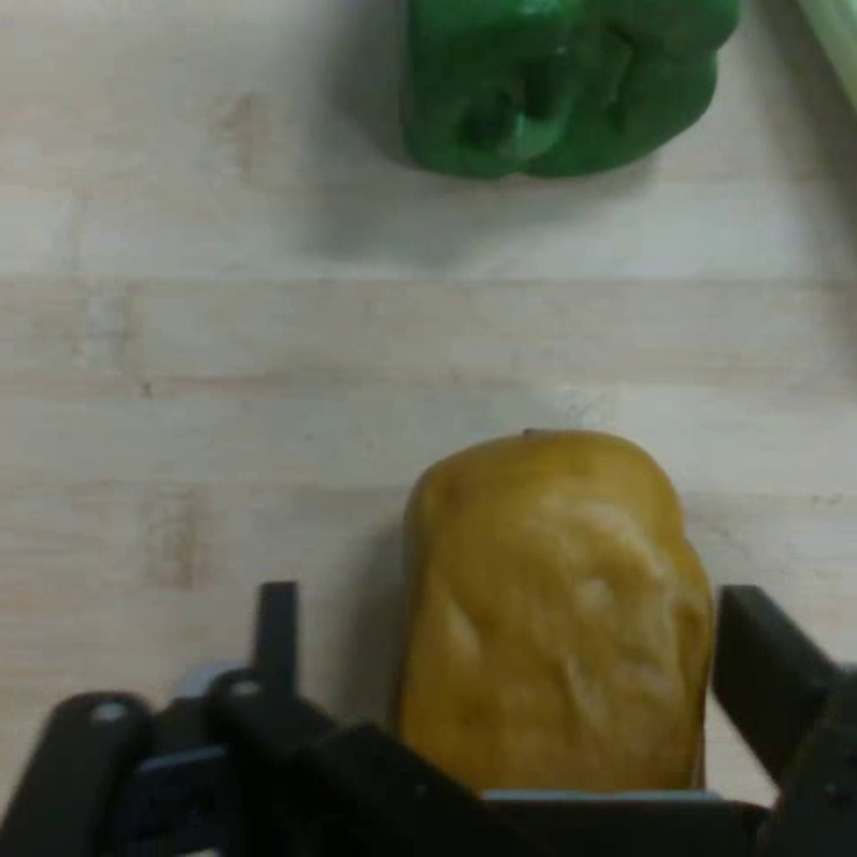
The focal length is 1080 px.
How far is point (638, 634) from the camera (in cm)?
16.4
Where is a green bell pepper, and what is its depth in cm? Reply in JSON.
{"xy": [561, 81], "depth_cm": 20.6}
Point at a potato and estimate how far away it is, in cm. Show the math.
Location: (550, 538)
Edge pixels: (407, 611), (713, 611)
Span in pixels = 713 − 407 = 306 px
Real span ≈ 4.7 cm
Depth = focal length × real span ÷ span in pixels = 1080 × 4.7 ÷ 306 = 16.6 cm
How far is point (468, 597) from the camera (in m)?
0.17
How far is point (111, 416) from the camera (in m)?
0.24
